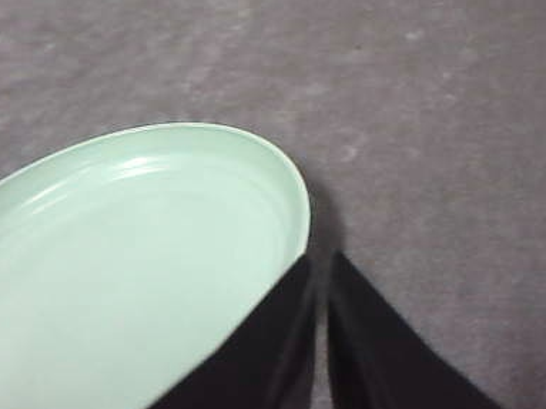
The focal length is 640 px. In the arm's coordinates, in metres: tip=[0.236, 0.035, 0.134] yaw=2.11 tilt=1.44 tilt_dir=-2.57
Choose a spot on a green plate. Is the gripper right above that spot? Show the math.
Green plate: pixel (86, 287)
Spot straight below the gripper: below the picture
Offset right in the picture ≈ -0.141 m
Offset up in the picture ≈ 0.138 m
Picture right, in the arm's axes = (cos(yaw), sin(yaw)) = (cos(2.11), sin(2.11)) = (-0.513, 0.858)
Picture up, in the arm's axes = (-sin(yaw), cos(yaw)) = (-0.858, -0.513)
Move = offset right × picture right + offset up × picture up = -0.141 × (-0.513, 0.858) + 0.138 × (-0.858, -0.513) = (-0.046, -0.192) m
New position = tip + move = (0.236, 0.035) + (-0.046, -0.192) = (0.190, -0.157) m
Length of the move = √((-0.046)² + (-0.192)²) = 0.197 m
Lined up (within 0.02 m)? 0.197 ≥ 0.02, so no
